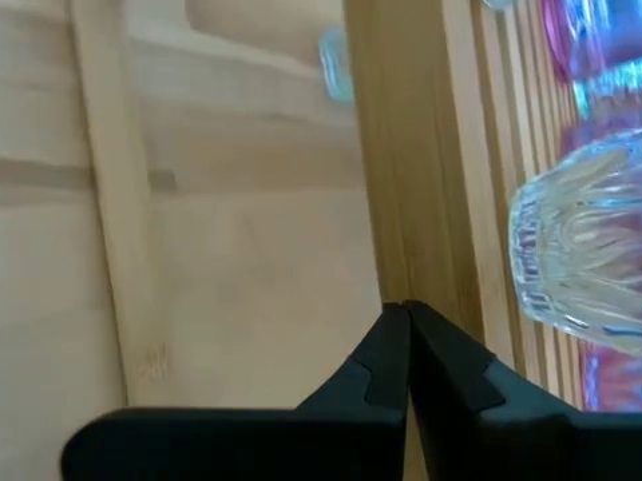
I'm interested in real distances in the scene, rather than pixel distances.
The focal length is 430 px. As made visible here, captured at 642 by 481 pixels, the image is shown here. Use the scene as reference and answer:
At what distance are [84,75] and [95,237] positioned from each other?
7.2cm

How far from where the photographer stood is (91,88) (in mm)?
207

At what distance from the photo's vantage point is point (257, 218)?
288 millimetres

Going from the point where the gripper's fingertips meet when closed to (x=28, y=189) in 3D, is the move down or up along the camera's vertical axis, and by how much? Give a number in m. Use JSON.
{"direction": "up", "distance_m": 0.041}

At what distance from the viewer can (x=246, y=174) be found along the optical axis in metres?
0.281

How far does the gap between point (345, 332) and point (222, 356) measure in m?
0.129

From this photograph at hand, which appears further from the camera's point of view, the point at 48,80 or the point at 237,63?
the point at 237,63

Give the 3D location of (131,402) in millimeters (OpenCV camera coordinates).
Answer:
(-89, 77, 213)

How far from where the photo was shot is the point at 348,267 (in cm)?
37.1

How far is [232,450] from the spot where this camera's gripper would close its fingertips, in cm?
7.7

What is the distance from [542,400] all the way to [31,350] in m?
0.195

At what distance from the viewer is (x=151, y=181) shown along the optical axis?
0.751 ft

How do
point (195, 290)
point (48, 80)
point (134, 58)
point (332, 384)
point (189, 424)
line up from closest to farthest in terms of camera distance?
point (189, 424) < point (332, 384) < point (48, 80) < point (134, 58) < point (195, 290)

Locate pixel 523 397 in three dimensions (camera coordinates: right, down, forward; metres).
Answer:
(0.029, 0.022, 0.058)

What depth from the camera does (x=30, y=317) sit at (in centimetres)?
18.4

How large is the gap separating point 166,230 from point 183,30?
0.112 m

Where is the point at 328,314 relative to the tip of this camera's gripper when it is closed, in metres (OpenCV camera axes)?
(-0.015, 0.039, 0.237)

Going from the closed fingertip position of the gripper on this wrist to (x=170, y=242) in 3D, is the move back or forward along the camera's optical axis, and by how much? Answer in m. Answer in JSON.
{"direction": "forward", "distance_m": 0.128}

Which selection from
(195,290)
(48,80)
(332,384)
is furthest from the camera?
(195,290)

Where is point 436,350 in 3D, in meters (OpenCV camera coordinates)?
(0.021, 0.020, 0.076)

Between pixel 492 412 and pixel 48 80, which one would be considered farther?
pixel 48 80

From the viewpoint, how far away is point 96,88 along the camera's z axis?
8.20 inches

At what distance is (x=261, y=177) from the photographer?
11.52 inches

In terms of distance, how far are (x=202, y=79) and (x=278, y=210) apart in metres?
0.095

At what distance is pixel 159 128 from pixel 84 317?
100mm

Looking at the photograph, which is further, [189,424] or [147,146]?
[147,146]

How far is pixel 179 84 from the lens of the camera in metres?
0.245
